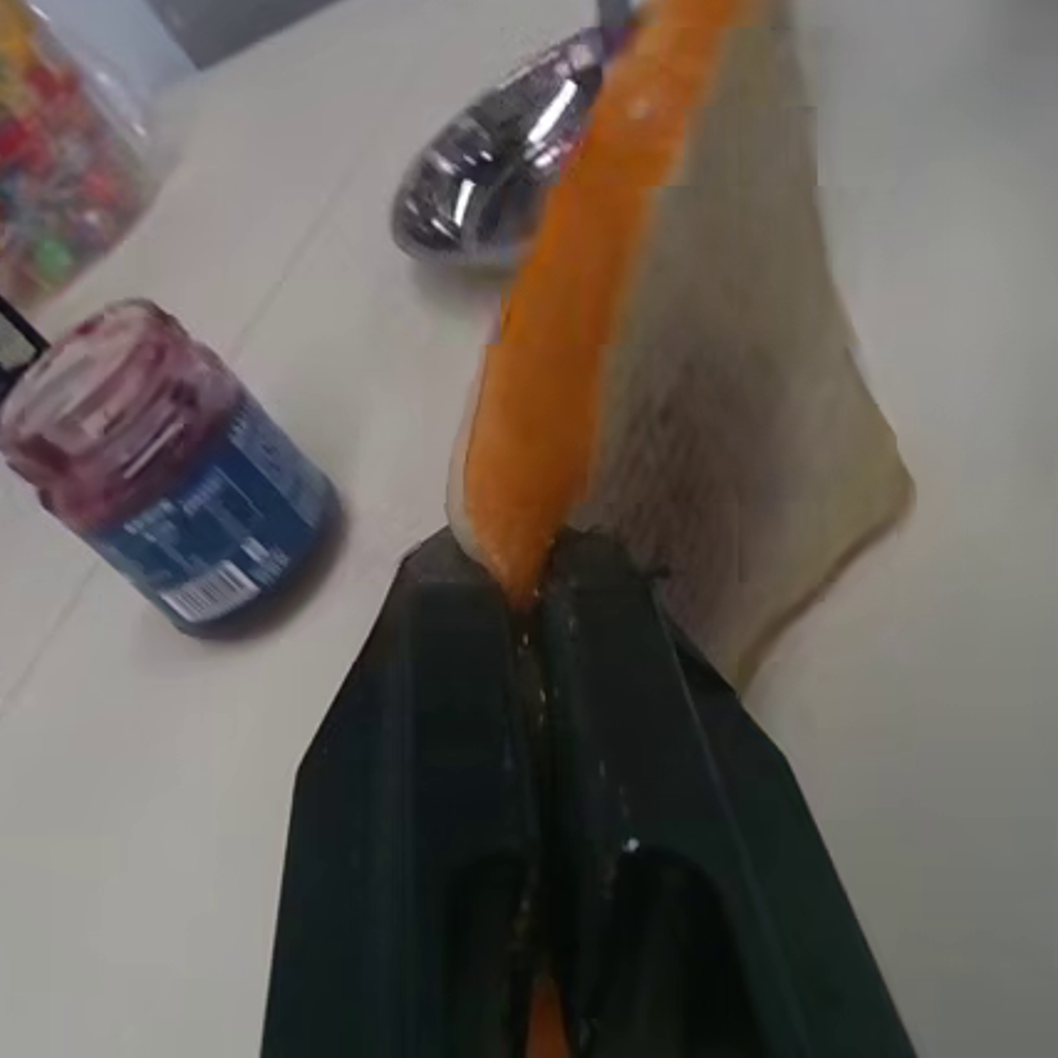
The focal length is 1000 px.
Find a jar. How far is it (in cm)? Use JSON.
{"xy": [142, 444], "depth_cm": 22.5}
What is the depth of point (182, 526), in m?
0.236
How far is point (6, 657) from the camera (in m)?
0.336
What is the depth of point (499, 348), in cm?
8.4
